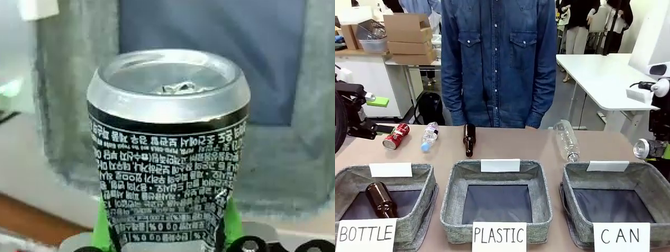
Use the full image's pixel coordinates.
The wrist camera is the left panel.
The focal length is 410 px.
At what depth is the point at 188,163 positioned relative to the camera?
105 mm

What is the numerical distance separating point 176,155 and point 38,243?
5.522ft

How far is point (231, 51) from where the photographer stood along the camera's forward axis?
1.117ft

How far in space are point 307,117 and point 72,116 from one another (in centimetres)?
20.0

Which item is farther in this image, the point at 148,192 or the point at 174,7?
the point at 174,7

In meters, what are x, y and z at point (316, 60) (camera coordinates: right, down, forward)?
(0.122, -0.053, 0.317)

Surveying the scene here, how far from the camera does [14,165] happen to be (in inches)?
61.25

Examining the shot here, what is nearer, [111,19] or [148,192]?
[148,192]

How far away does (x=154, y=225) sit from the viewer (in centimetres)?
11.3

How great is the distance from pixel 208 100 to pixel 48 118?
0.712 ft

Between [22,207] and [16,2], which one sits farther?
[22,207]

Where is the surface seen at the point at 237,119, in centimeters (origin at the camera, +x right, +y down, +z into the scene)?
(1.8, -0.2, 10.5)

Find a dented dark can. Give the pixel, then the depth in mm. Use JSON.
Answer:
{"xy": [169, 173], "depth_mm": 106}

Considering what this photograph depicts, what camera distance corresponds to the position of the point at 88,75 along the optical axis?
351mm

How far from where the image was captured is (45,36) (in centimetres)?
28.3

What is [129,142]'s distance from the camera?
4.05 inches

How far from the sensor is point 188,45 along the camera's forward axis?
1.138 ft

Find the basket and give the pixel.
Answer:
(332, 140)

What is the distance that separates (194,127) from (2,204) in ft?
5.55
